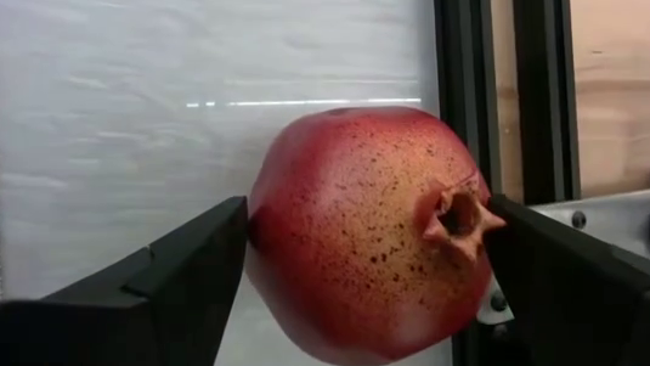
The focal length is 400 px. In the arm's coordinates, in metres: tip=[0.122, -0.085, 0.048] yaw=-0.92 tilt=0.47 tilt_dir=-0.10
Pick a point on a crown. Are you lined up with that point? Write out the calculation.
Crown: at (456, 217)
Going straight down, the gripper lands at: (376, 220)
Gap right in the picture ≈ 0.015 m
Gap up in the picture ≈ 0.003 m
Picture right, in the arm's axes = (cos(yaw), sin(yaw)) = (cos(-0.92), sin(-0.92)) = (0.606, -0.796)
Picture up, in the arm's axes = (-sin(yaw), cos(yaw)) = (0.796, 0.606)
Move = gap right · picture right + gap up · picture up = 0.015 · (0.606, -0.796) + 0.003 · (0.796, 0.606) = (0.011, -0.010) m
Target = tip + move = (0.122, -0.085) + (0.011, -0.010) = (0.133, -0.095) m
Distance to move = √(0.011² + (-0.010)²) = 0.015 m
Lined up (within 0.02 m)? 0.015 < 0.02, so yes
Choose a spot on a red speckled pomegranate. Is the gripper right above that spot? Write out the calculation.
Red speckled pomegranate: at (365, 237)
Going straight down, the gripper lands at: (376, 220)
Gap right in the picture ≈ -0.008 m
Gap up in the picture ≈ -0.001 m
Picture right, in the arm's axes = (cos(yaw), sin(yaw)) = (cos(-0.92), sin(-0.92)) = (0.606, -0.796)
Picture up, in the arm's axes = (-sin(yaw), cos(yaw)) = (0.796, 0.606)
Move = gap right · picture right + gap up · picture up = -0.008 · (0.606, -0.796) + (-0.001) · (0.796, 0.606) = (-0.006, 0.006) m
Target = tip + move = (0.122, -0.085) + (-0.006, 0.006) = (0.116, -0.079) m
Distance to move = √((-0.006)² + 0.006²) = 0.008 m
Lined up (within 0.02 m)? 0.008 < 0.02, so yes
